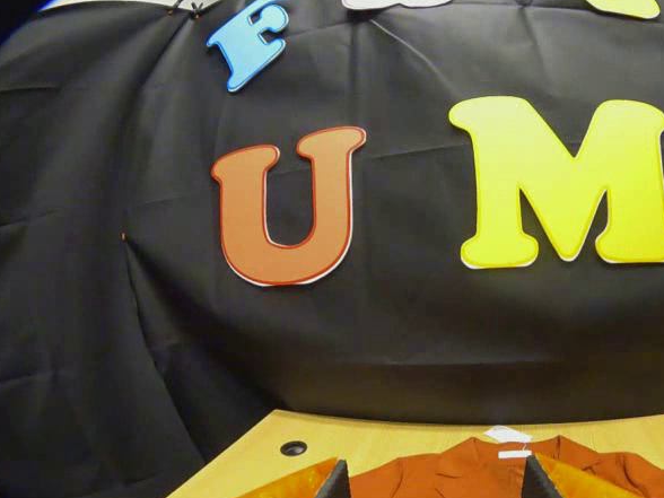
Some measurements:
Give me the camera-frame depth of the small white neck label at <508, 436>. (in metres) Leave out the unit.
0.489
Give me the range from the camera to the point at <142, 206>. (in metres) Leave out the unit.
0.762
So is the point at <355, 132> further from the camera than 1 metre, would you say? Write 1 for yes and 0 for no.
0
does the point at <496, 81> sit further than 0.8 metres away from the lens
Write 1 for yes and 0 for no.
0
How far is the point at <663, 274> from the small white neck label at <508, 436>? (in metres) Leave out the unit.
0.416
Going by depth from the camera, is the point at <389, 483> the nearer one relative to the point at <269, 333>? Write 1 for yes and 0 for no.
1
